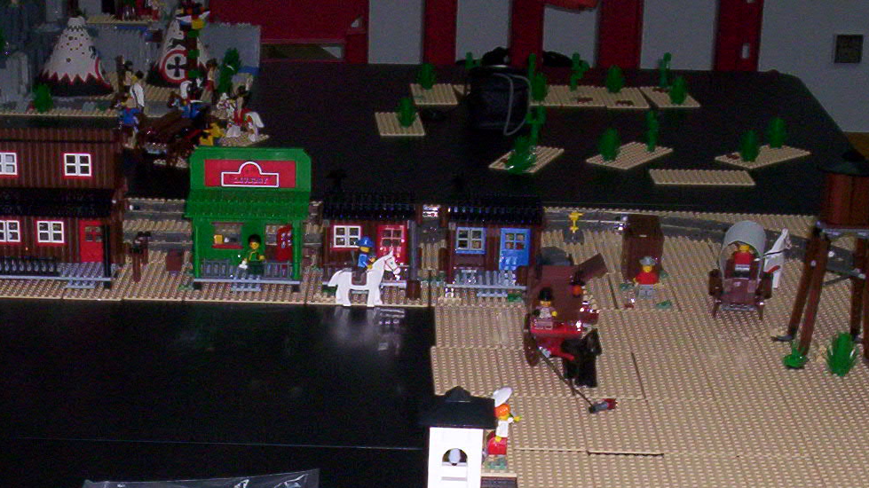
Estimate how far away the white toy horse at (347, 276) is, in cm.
203.3
